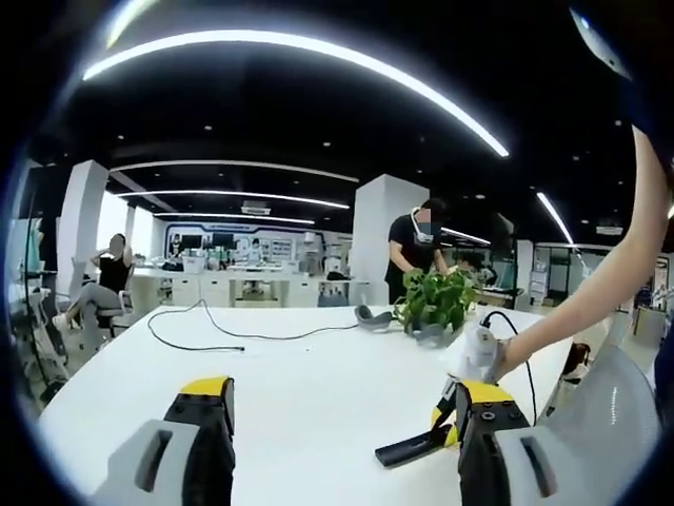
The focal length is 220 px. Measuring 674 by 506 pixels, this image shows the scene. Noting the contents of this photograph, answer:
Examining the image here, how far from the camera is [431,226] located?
1626mm

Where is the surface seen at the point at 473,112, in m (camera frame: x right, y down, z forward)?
(1.186, -1.536, 1.456)

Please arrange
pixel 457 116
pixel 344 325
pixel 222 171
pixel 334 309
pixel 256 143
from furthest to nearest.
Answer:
pixel 222 171
pixel 256 143
pixel 457 116
pixel 334 309
pixel 344 325

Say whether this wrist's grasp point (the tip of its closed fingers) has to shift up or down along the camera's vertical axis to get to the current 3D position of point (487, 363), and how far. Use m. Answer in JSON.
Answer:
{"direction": "down", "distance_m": 0.063}

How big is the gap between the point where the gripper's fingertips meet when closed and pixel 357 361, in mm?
523

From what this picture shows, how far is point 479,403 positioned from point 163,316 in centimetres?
110.1

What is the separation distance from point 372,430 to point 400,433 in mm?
50

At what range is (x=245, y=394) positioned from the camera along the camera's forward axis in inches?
14.68

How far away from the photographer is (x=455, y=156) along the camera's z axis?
8.200 ft

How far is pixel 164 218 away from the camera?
4.190 metres

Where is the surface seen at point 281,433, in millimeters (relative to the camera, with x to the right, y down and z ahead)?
(-110, 262, 283)

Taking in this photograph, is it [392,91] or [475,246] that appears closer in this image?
[392,91]

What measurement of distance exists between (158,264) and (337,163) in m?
3.363

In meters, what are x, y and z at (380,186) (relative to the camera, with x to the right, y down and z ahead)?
(0.521, -1.437, 3.454)

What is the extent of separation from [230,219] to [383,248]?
12.475 feet

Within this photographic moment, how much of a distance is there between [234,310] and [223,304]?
1.627 metres

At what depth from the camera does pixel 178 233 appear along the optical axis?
170.02 inches

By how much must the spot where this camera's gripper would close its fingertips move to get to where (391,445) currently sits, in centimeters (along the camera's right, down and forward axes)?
(6.6, 20.9, 13.4)

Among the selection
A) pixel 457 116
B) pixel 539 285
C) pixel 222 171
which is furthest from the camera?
pixel 539 285

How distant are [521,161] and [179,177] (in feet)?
19.000

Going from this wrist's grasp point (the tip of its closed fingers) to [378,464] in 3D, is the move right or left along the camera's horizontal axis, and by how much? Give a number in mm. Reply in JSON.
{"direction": "right", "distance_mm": 45}

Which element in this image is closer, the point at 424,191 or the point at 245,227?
the point at 424,191

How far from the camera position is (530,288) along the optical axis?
169.25 inches

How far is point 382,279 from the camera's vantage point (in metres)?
3.301

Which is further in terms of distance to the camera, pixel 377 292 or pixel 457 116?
pixel 377 292

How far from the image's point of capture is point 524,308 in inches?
98.13

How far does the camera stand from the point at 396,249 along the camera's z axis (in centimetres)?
173.3
